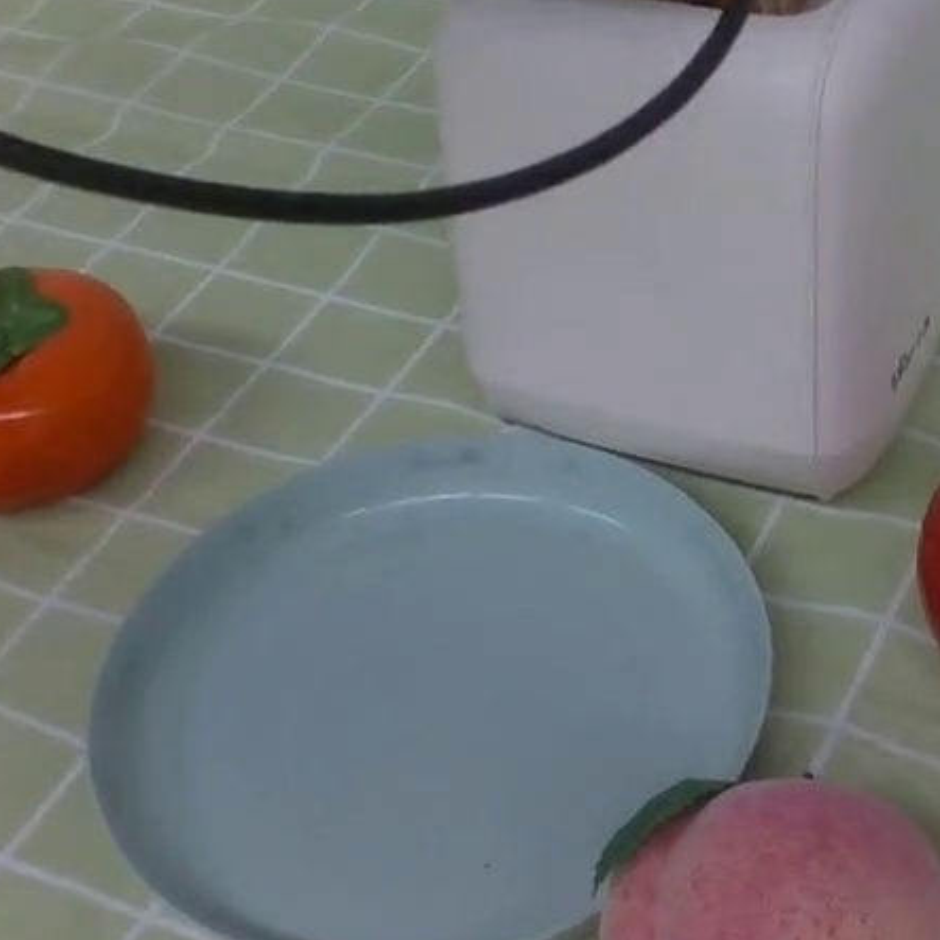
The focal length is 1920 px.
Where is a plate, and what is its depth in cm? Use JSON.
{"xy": [440, 658], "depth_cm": 54.9}
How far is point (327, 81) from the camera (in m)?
0.81
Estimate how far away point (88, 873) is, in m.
0.51
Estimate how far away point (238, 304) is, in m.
0.69
